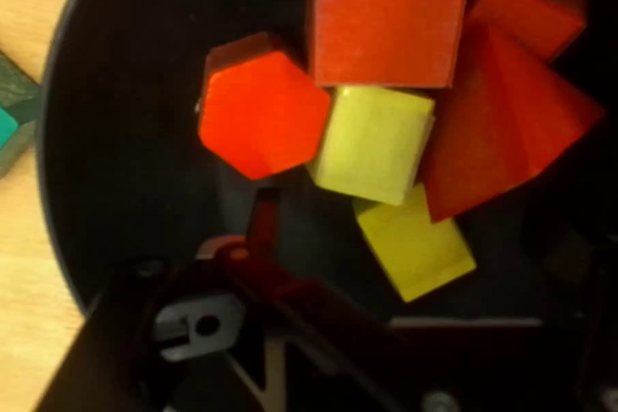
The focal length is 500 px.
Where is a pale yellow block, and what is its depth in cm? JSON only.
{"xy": [374, 145], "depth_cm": 14.6}
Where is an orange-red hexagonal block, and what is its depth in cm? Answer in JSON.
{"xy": [263, 114], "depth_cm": 14.1}
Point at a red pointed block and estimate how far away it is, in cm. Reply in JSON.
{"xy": [515, 118], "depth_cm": 12.7}
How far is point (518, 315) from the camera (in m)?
0.167
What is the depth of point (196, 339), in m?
0.113
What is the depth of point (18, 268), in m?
0.198
